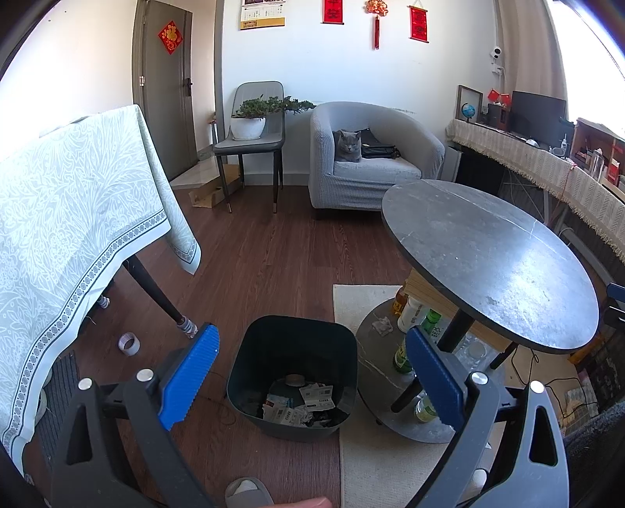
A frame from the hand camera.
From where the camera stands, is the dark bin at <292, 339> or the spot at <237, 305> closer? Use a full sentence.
Looking at the dark bin at <292, 339> and the spot at <237, 305>, the camera sits closer to the dark bin at <292, 339>.
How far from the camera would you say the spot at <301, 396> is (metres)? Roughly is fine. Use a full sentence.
From where the picture was taken, the spot at <301, 396> is about 0.59 meters away.
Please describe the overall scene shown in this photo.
The photo shows a living space with a dark wooden floor, white walls and red decorations hanging at the back. Two robotic grippers with blue pads extend into the foreground around an open container, with a cloth-covered surface on the left and an oval table on the right. An armchair, a chair holding a potted plant and a long desk with a monitor are visible further back.
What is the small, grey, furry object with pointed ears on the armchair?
It appears to be a grey cat, or a likeness of one.
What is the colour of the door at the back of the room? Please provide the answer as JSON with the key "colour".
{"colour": "grey"}
